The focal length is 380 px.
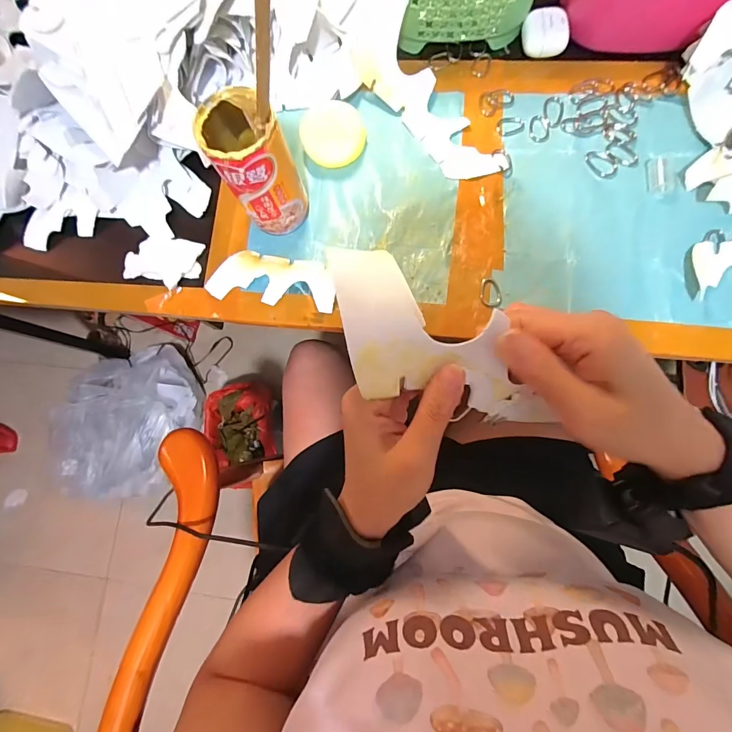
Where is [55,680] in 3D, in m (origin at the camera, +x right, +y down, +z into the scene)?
(-0.921, 0.933, 1.117)

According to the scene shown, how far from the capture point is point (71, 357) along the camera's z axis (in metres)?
1.271

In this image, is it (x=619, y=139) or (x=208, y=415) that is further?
(x=208, y=415)

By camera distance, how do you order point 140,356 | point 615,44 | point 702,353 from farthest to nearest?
1. point 140,356
2. point 615,44
3. point 702,353

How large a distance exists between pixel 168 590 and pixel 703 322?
605 millimetres

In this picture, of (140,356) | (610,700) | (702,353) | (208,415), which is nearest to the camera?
(610,700)

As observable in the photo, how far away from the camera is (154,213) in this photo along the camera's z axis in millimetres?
415

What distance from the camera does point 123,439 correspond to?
40.16 inches

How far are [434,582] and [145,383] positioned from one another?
1.050 meters

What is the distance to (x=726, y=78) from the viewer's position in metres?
0.370

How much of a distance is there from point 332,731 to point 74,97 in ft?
1.725

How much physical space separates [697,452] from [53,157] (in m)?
0.627

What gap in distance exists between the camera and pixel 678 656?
0.634ft

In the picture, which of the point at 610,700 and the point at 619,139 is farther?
the point at 619,139

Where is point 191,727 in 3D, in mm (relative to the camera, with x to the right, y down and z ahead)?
(-116, 241, 251)

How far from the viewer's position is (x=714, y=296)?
361mm

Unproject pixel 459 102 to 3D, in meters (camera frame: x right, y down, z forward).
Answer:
(0.103, -0.288, 0.412)

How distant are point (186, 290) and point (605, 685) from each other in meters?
0.453

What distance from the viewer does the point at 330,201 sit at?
0.412m

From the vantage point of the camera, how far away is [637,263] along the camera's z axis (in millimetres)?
372

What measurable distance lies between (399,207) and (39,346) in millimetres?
1374

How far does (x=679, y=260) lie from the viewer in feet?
1.207
